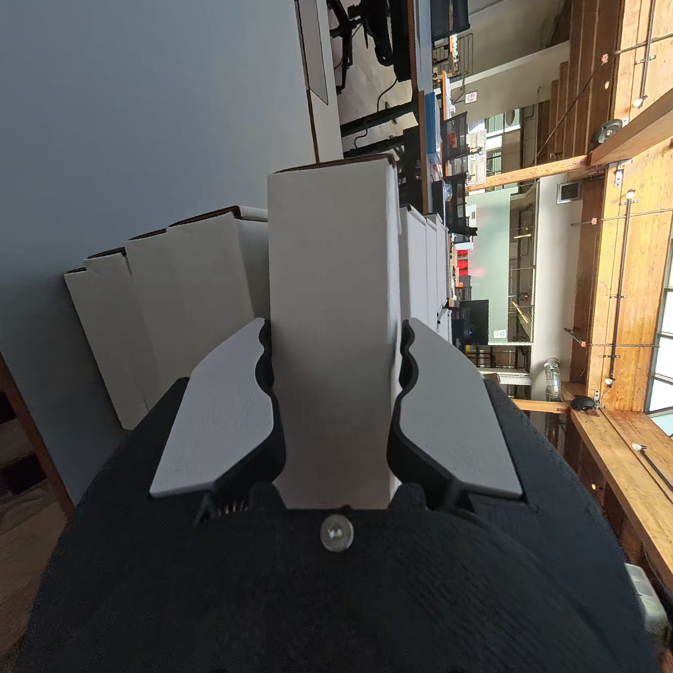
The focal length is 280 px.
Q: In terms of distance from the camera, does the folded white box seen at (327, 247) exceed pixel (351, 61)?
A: Nope.
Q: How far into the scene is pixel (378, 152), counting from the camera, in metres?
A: 2.044
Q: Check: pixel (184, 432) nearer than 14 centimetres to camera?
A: Yep.
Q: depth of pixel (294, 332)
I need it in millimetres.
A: 123
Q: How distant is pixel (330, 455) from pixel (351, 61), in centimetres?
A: 340.9
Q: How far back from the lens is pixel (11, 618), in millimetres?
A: 712
